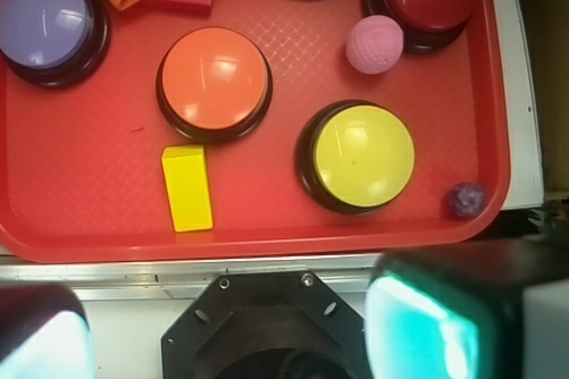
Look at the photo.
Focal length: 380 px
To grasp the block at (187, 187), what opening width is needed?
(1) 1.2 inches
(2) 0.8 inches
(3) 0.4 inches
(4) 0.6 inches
(1)

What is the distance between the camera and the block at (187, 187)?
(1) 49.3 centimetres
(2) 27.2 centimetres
(2)

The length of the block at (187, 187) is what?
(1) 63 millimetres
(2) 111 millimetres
(1)

